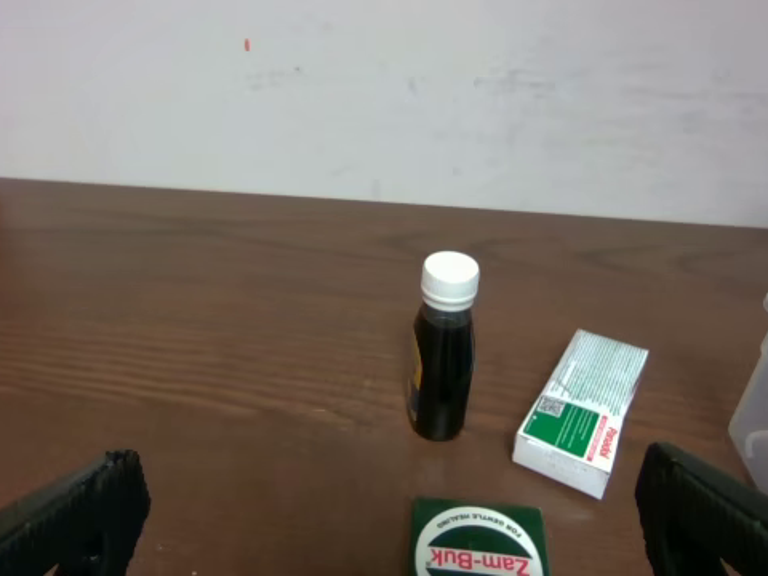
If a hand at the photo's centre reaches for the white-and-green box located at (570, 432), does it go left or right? Right.
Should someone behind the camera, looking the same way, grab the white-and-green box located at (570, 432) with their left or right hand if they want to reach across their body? Left.
